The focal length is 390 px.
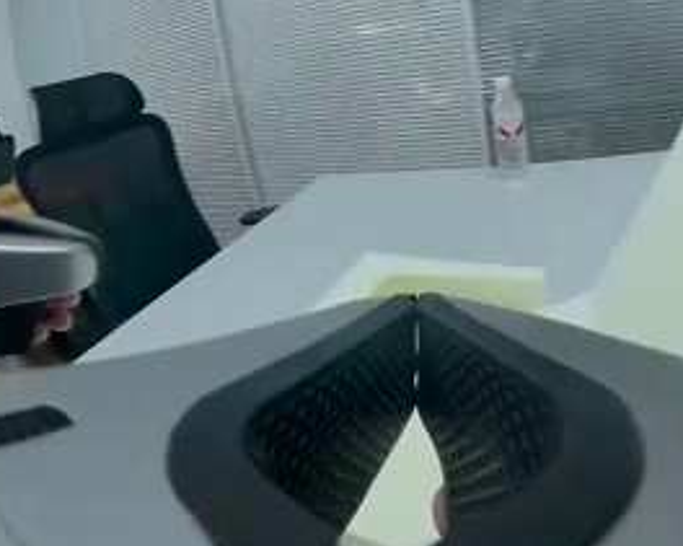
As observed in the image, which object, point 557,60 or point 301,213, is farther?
point 557,60

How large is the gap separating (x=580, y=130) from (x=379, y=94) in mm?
766

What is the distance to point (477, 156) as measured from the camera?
1331 millimetres

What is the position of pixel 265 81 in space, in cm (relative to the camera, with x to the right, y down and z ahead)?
(-34.9, -77.0, 151.4)

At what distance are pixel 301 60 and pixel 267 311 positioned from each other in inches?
46.73

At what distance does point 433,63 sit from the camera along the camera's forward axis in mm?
1195

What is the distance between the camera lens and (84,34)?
182.8cm

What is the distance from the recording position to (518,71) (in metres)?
1.100

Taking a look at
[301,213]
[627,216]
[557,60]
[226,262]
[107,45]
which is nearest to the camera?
[627,216]

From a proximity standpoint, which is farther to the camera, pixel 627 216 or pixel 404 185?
pixel 404 185

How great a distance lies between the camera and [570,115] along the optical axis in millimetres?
1118

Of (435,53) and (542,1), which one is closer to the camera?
(542,1)

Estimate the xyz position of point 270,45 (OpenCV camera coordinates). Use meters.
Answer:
(-0.327, -0.888, 1.411)

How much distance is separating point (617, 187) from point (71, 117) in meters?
1.285

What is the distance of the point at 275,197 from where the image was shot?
6.048 feet

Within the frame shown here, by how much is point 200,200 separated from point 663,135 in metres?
2.128

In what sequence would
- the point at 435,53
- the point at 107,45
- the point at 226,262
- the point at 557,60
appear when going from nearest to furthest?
the point at 226,262 < the point at 557,60 < the point at 435,53 < the point at 107,45

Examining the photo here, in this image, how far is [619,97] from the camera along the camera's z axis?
101.0 centimetres

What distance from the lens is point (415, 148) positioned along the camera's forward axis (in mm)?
1415

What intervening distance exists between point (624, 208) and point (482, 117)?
816mm

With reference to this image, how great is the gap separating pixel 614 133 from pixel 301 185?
130.4cm

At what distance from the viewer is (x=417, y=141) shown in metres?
1.391

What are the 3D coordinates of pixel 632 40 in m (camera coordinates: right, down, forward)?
(0.946, -0.686, 0.879)
